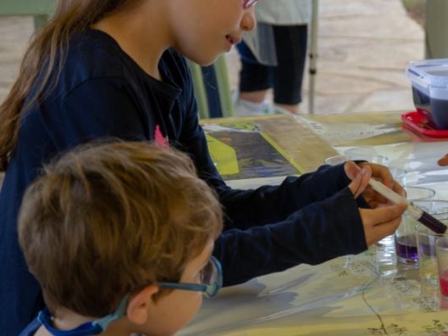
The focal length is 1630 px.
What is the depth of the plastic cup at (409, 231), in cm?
178.9
